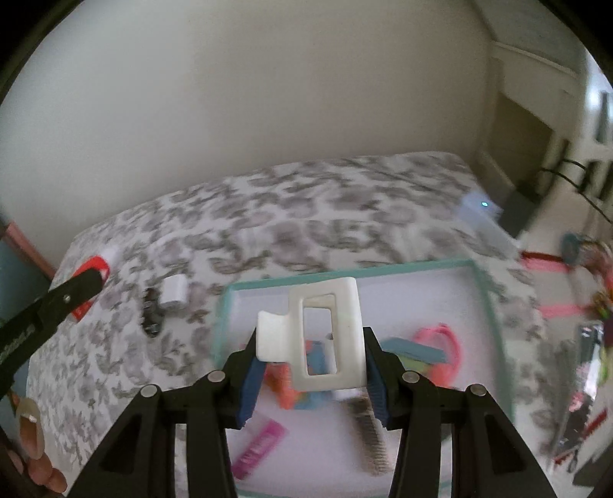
- I'd like the distance from the camera to pixel (346, 116).
- Its depth is about 383 mm.
- Give the depth of pixel (340, 246) relative to the camera.
- The depth is 301 mm.
- If I'm looking through this camera, how far away is pixel (321, 102)?
- I'd say 362 mm.
- From this vantage point, how far off is pixel (319, 169)?
- Close to 403 mm.
- What's the depth to pixel (192, 366)?
- About 245 mm.
- distance camera pixel (352, 223)
- Close to 309 mm.
- What distance separates pixel (346, 116) from pixel (321, 102)?
- Roughly 56 mm.
